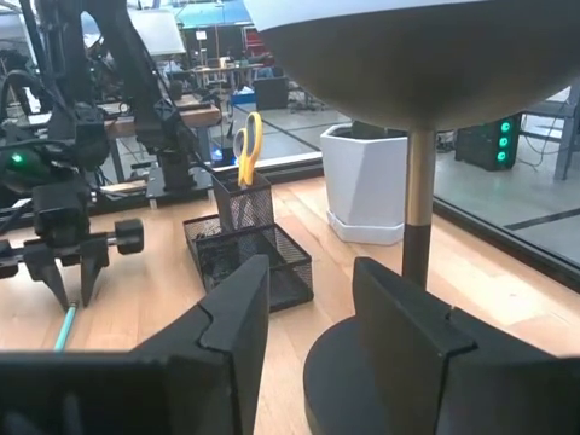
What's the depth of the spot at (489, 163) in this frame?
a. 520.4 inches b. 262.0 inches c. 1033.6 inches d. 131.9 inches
d. 131.9 inches
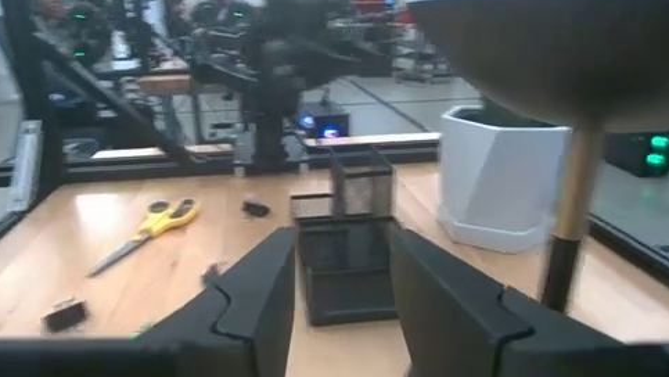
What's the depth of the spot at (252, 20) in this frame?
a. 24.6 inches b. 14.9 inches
a. 24.6 inches
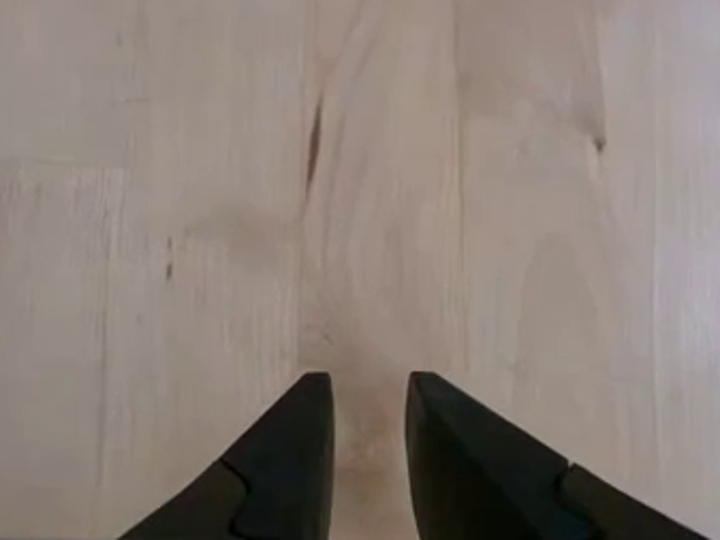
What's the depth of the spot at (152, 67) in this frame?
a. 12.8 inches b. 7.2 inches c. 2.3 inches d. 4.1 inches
b. 7.2 inches
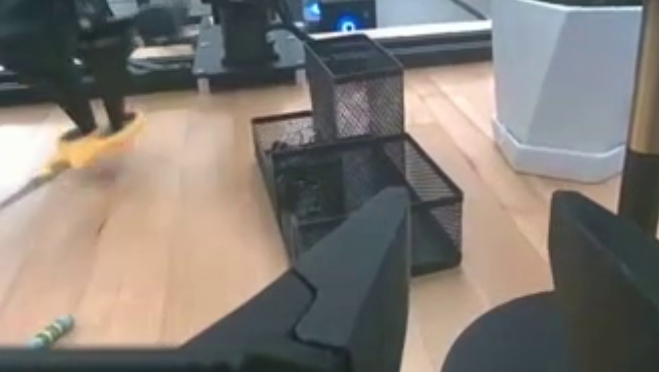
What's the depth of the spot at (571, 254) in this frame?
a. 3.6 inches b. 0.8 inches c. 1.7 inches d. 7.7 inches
a. 3.6 inches
